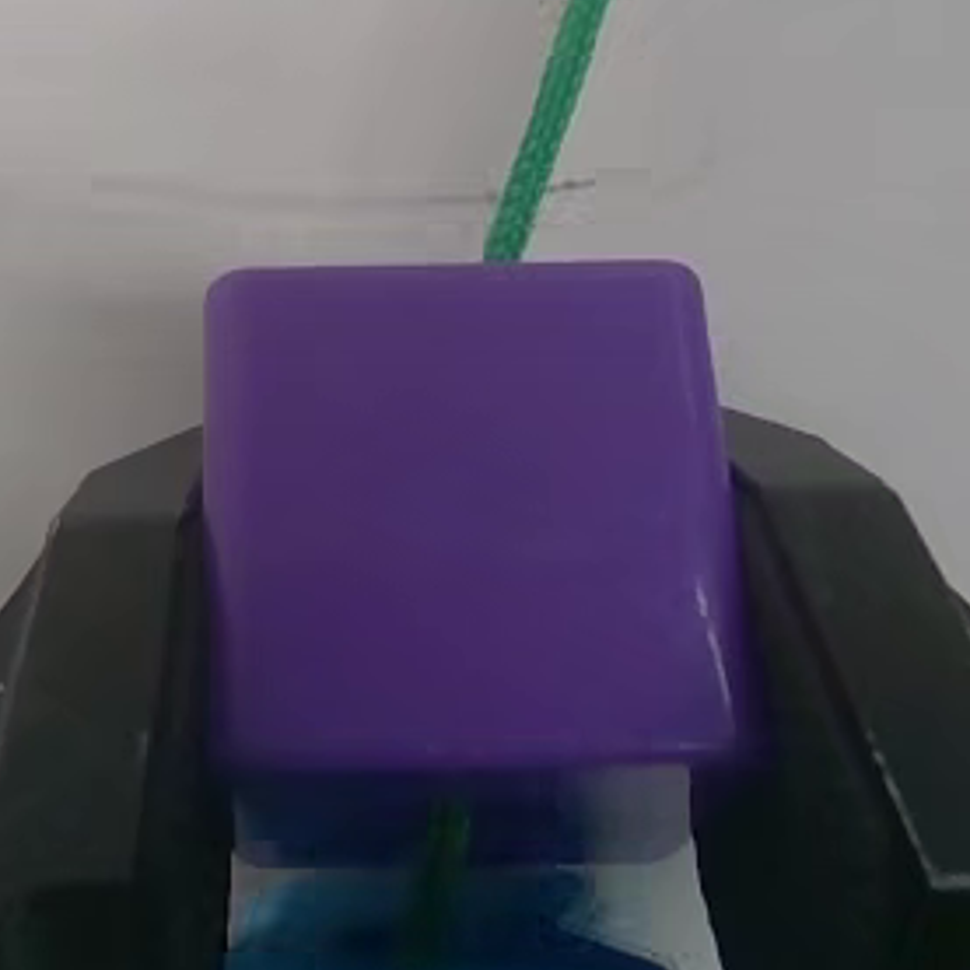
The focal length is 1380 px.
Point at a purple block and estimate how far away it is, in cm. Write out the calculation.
Pixel: (467, 467)
Endpoints: (208, 526), (730, 516)
Size in pixels = √((730 − 208)² + (526 − 516)²) = 522 px
Physical size ≈ 2.8 cm
Depth = focal length × physical size / size in pixels = 1380 × 2.8 / 522 = 7.4 cm
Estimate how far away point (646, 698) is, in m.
0.068
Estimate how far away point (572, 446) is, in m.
0.073
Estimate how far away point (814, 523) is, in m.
0.073
